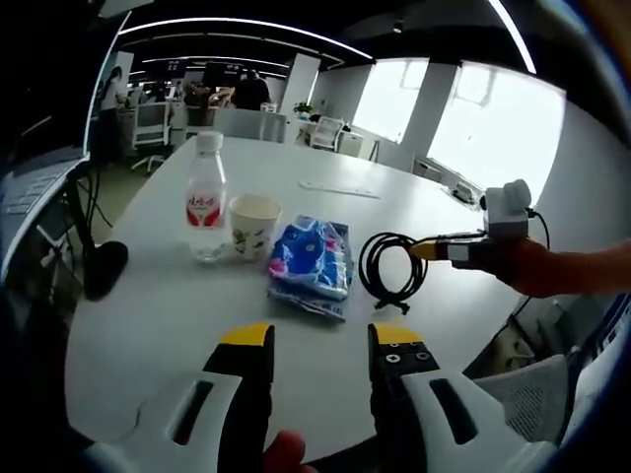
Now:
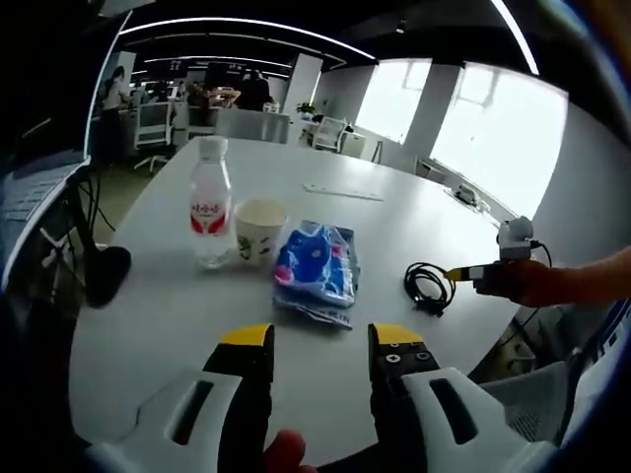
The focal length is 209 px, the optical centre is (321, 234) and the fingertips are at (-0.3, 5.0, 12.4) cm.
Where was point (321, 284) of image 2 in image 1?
[314, 276]
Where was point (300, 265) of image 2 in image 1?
[294, 258]
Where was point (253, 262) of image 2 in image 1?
[248, 256]
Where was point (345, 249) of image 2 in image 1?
[339, 244]
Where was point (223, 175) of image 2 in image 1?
[218, 169]
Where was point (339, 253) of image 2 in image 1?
[333, 247]
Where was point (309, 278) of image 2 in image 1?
[302, 270]
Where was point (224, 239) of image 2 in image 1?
[219, 233]
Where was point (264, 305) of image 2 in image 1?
[259, 298]
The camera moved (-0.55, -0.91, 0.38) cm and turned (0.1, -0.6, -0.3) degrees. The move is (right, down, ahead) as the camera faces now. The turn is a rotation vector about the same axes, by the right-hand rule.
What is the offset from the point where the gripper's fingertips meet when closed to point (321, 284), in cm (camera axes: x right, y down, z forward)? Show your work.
Same point in image 1: (314, 276)
Lens distortion: small
Without the rotation = (314, 276) rotated by (-0.1, 0.6, 0.3) degrees = (316, 276)
Disparity in y = 276 - 284 = -8 px, too small to triangulate
Estimated depth ~ 23.9 cm
Right of the camera = (x - centre x) * depth / focal length = (321 - 321) * 23.9 / 209 = 0.0 cm
Down from the camera = (y - centre y) * depth / focal length = (284 - 234) * 23.9 / 209 = 5.7 cm
Offset = (right, down, depth) - fingertips = (0.0, 5.7, 23.9) - (-0.3, 5.0, 12.4) = (0.3, 0.7, 11.5) cm
If I closed now, would that point be between the fingertips? no
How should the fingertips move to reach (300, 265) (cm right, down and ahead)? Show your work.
Same point in image 1: (294, 258)
Lens distortion: small
Without the rotation = (294, 258) rotated by (-0.1, 0.6, 0.3) degrees = (296, 258)
Disparity in y = 258 - 265 = -7 px, too small to triangulate
Estimated depth ~ 29.7 cm
Right of the camera = (x - centre x) * depth / focal length = (300 - 321) * 29.7 / 209 = -3.0 cm
Down from the camera = (y - centre y) * depth / focal length = (265 - 234) * 29.7 / 209 = 4.4 cm
Offset = (right, down, depth) - fingertips = (-3.0, 4.4, 29.7) - (-0.3, 5.0, 12.4) = (-2.7, -0.6, 17.3) cm
If I closed now, would that point be between the fingertips? no
